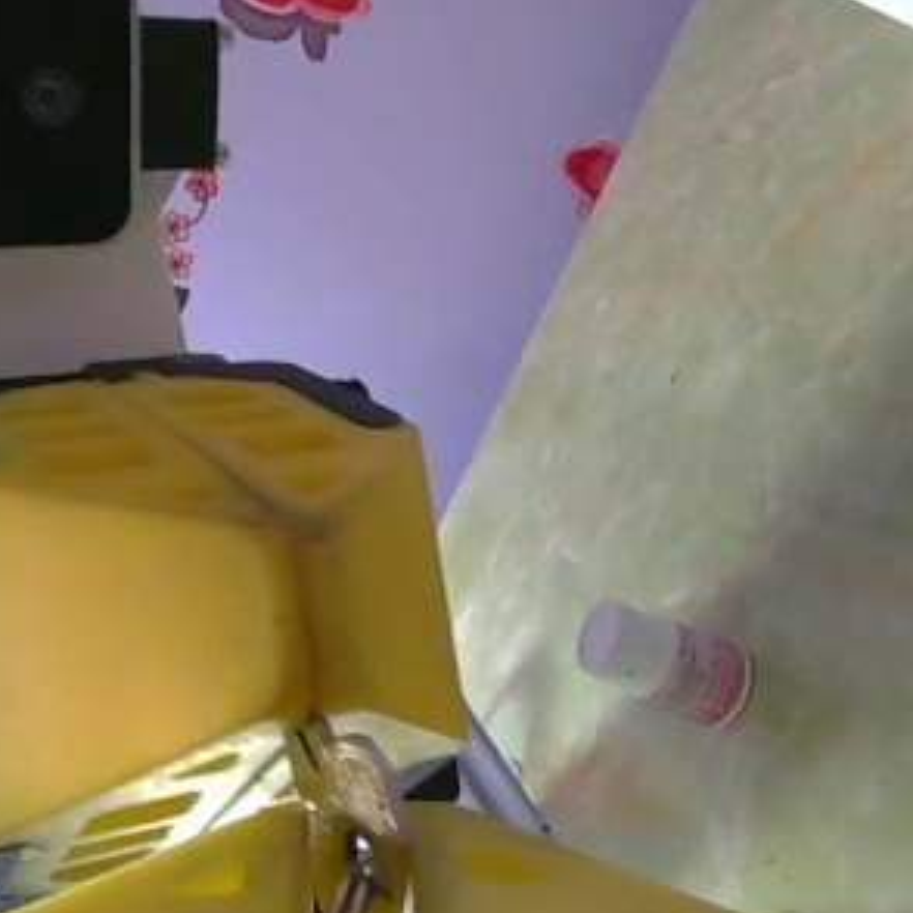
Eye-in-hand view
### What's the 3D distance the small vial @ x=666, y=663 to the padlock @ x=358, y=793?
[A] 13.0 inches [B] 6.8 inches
A

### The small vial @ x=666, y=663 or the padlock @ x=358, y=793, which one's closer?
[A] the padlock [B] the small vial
A

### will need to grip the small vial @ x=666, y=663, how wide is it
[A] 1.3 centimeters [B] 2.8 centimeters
B

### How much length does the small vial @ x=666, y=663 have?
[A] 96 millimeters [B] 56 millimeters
B

